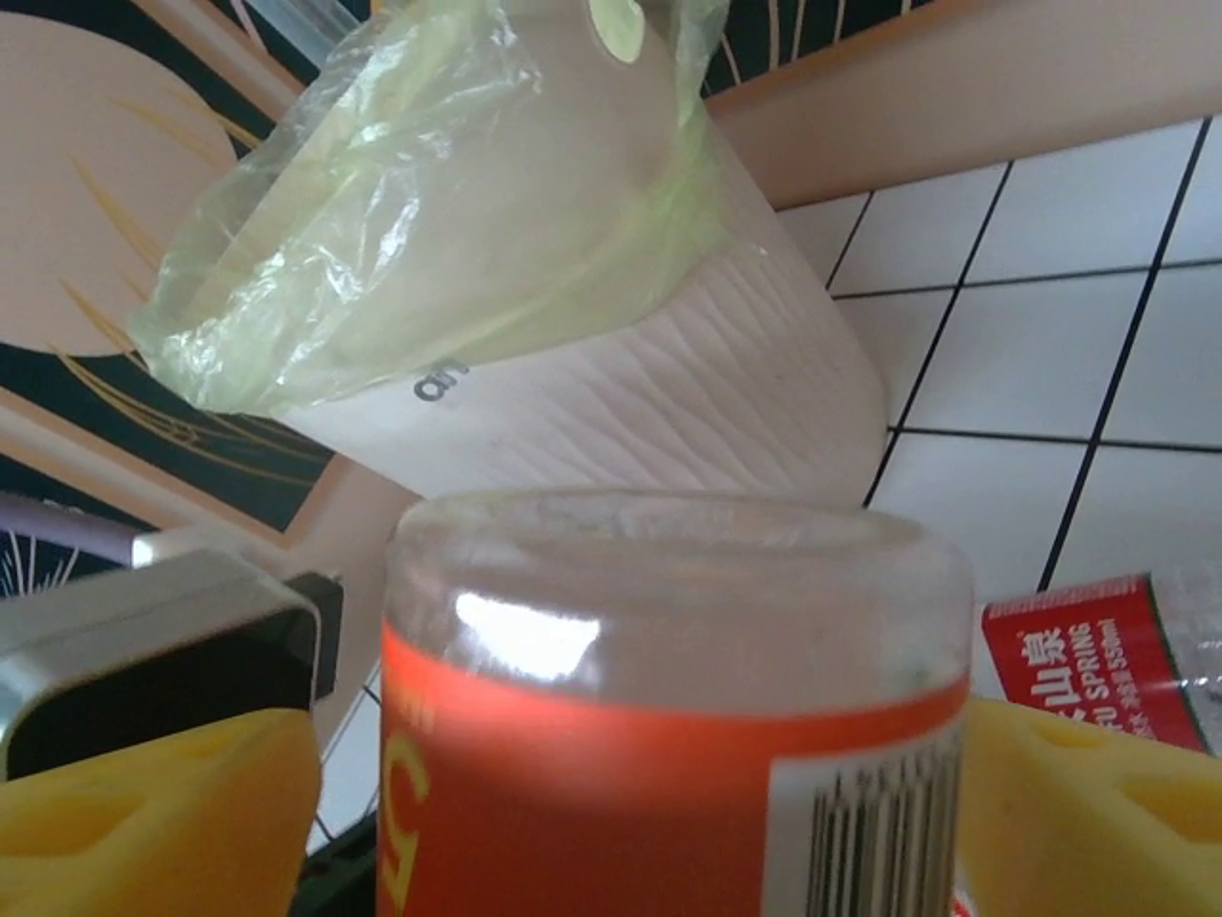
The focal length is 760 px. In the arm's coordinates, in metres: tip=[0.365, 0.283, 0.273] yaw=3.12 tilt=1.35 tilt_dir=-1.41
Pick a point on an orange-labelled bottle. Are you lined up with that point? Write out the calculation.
Orange-labelled bottle: pixel (669, 746)
Going straight down, the gripper lands at: (627, 744)
Offset right in the image ≈ 0.020 m
Offset up in the image ≈ -0.015 m
Image right, in the arm's axes = (cos(yaw), sin(yaw)) = (cos(3.12), sin(3.12)) = (-1.000, 0.022)
Image up, in the arm's axes = (-sin(yaw), cos(yaw)) = (-0.022, -1.000)
Move = offset right * image right + offset up * image up = 0.020 * (-1.000, 0.022) + (-0.015) * (-0.022, -1.000) = (-0.020, 0.015) m
New position = tip + move = (0.365, 0.283) + (-0.020, 0.015) = (0.345, 0.298) m
Length of the move = sqrt((-0.020)^2 + 0.015^2) = 0.025 m
Lined up (within 0.02 m)? 0.025 >= 0.02, so no
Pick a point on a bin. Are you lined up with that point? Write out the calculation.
Bin: pixel (632, 392)
Going straight down, the gripper lands at: (627, 744)
Offset right in the image ≈ -0.057 m
Offset up in the image ≈ 0.199 m
Image right, in the arm's axes = (cos(yaw), sin(yaw)) = (cos(3.12), sin(3.12)) = (-1.000, 0.022)
Image up, in the arm's axes = (-sin(yaw), cos(yaw)) = (-0.022, -1.000)
Move = offset right * image right + offset up * image up = -0.057 * (-1.000, 0.022) + 0.199 * (-0.022, -1.000) = (0.053, -0.200) m
New position = tip + move = (0.365, 0.283) + (0.053, -0.200) = (0.418, 0.083) m
Length of the move = sqrt(0.053^2 + (-0.200)^2) = 0.207 m
Lined up (within 0.02 m)? 0.207 >= 0.02, so no
